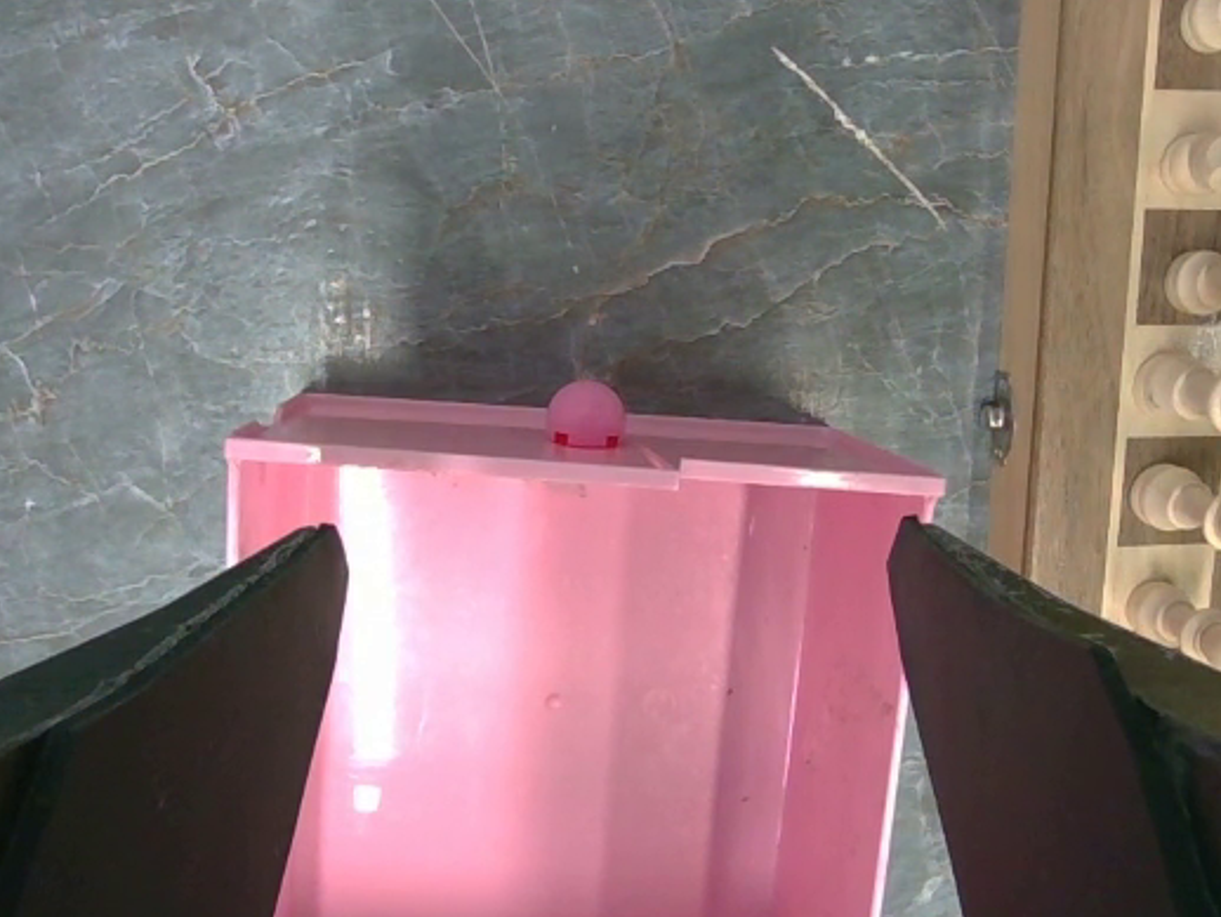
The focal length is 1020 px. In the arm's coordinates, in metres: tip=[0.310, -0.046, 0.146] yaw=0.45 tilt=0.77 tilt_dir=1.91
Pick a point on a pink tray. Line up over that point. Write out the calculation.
Pink tray: pixel (595, 816)
Spot straight below the gripper: (585, 477)
Error right in the image: about 0.009 m
Error up in the image: about -0.113 m
Image right, in the arm's axes = (cos(yaw), sin(yaw)) = (cos(0.45), sin(0.45)) = (0.900, 0.435)
Image up, in the arm's axes = (-sin(yaw), cos(yaw)) = (-0.435, 0.900)
Move = error right * image right + error up * image up = 0.009 * (0.900, 0.435) + (-0.113) * (-0.435, 0.900) = (0.057, -0.098) m
New position = tip + move = (0.310, -0.046) + (0.057, -0.098) = (0.367, -0.144) m
Distance to move = sqrt(0.057^2 + (-0.098)^2) = 0.113 m
Lined up to begin with (within 0.02 m)? 0.113 >= 0.02, so no
